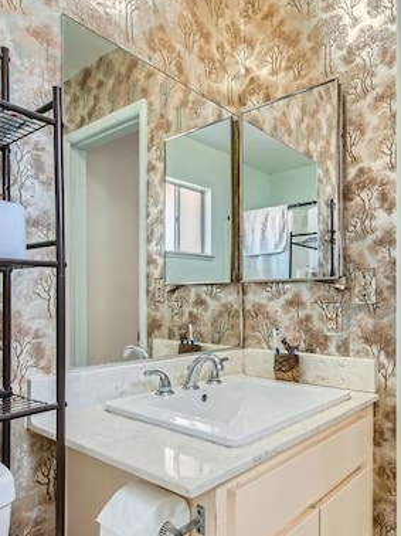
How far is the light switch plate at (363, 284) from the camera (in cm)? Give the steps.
Endpoints: (366, 268), (368, 306)
Physical span: about 14.1 cm
Span in the image = sqrt((368 - 366)^2 + (306 - 268)^2) = 38 px
Focal length: about 410 px
Depth = focal length * physical span / span in the image = 410 * 14.1 / 38 = 152.1 cm
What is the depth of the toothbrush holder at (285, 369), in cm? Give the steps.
Endpoints: (286, 353), (286, 381)
Physical span: about 11.1 cm
Span in the image = 381 - 353 = 28 px
Depth = focal length * physical span / span in the image = 410 * 11.1 / 28 = 162.5 cm
